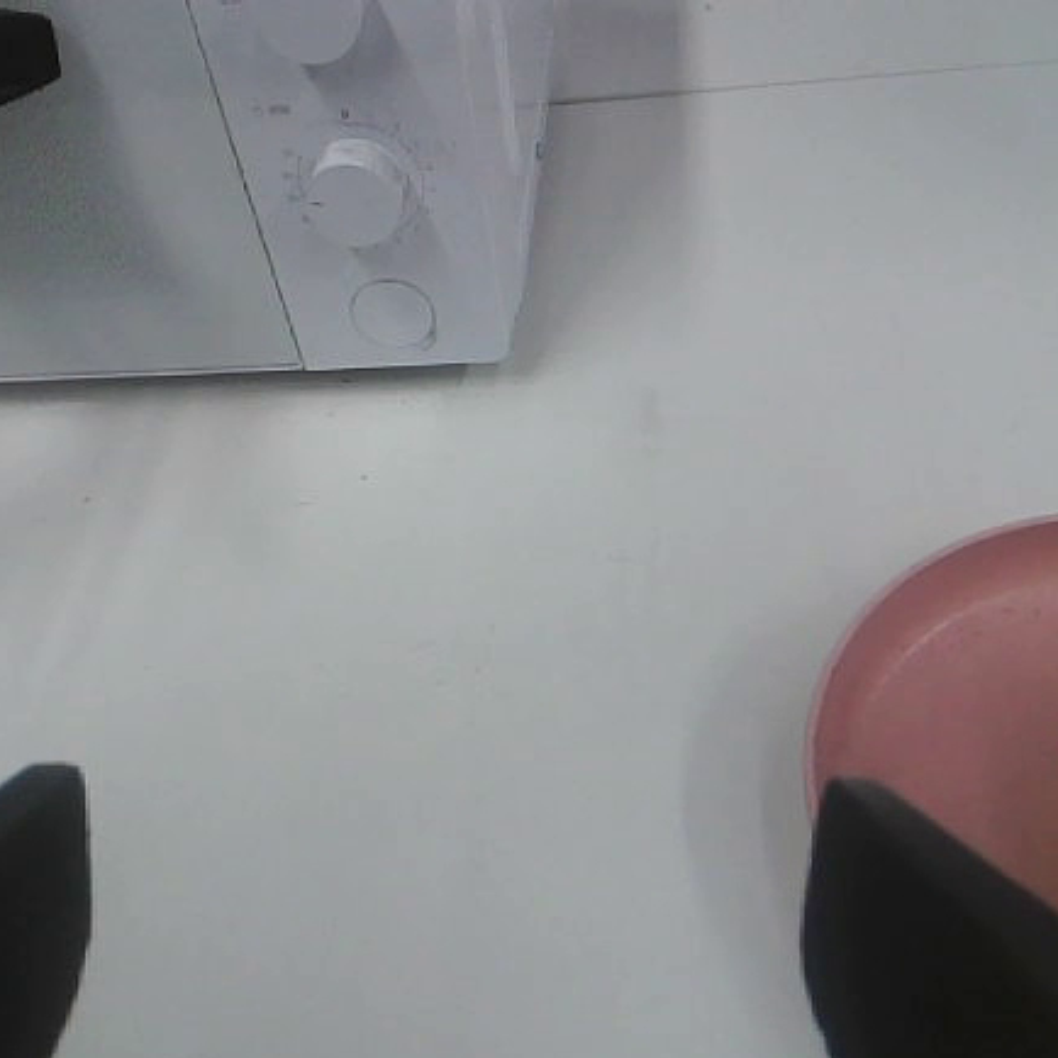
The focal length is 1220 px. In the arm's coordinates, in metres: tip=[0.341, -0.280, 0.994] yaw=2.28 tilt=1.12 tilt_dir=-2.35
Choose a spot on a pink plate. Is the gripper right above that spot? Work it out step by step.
Pink plate: pixel (956, 695)
Spot straight below the gripper: below the image
Gap right in the image ≈ 0.129 m
Gap up in the image ≈ 0.166 m
Image right, in the arm's axes = (cos(yaw), sin(yaw)) = (cos(2.28), sin(2.28)) = (-0.651, 0.759)
Image up, in the arm's axes = (-sin(yaw), cos(yaw)) = (-0.759, -0.651)
Move = gap right * image right + gap up * image up = 0.129 * (-0.651, 0.759) + 0.166 * (-0.759, -0.651) = (-0.210, -0.010) m
New position = tip + move = (0.341, -0.280) + (-0.210, -0.010) = (0.131, -0.290) m
Length of the move = sqrt((-0.210)^2 + (-0.010)^2) = 0.210 m
Lined up (within 0.02 m)? 0.210 >= 0.02, so no
